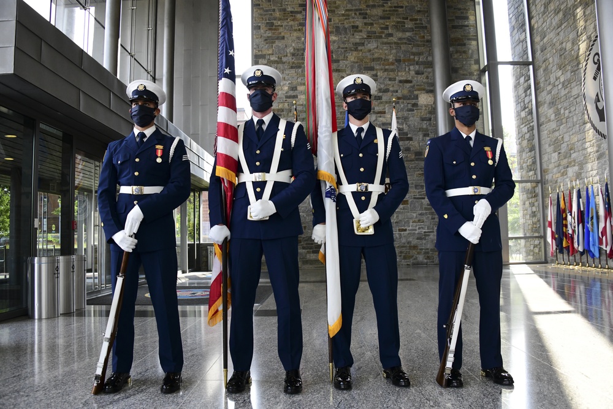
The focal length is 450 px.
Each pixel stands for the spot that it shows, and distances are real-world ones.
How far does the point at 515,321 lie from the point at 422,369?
170 cm

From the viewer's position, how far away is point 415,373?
2494mm

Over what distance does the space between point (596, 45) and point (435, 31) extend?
3540mm

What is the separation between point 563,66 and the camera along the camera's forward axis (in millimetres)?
10000

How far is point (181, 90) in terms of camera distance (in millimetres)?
11812

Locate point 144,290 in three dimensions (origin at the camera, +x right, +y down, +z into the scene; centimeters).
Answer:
(-251, 133, 694)

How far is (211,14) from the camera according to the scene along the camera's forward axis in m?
12.1

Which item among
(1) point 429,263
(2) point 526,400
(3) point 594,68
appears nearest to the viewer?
(2) point 526,400

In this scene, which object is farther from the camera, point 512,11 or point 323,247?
point 512,11

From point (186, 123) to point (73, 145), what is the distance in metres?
6.27

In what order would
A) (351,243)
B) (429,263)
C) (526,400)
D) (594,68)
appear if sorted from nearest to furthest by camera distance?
(526,400) < (351,243) < (594,68) < (429,263)

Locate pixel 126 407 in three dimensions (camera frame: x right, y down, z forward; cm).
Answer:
(-83, 93, 206)

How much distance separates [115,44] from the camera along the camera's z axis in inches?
248

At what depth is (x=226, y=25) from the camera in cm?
264

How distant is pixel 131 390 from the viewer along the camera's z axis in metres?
2.31

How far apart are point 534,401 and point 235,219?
1.66m

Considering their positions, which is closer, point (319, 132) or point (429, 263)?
point (319, 132)

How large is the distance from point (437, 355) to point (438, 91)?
910 centimetres

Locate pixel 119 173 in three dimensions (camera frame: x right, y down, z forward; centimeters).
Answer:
(-105, -17, 251)

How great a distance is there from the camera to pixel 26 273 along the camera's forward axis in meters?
4.68

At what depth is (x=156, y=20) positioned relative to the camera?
10.2 meters

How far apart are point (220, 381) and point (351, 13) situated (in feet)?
35.7

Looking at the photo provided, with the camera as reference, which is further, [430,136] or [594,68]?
[430,136]
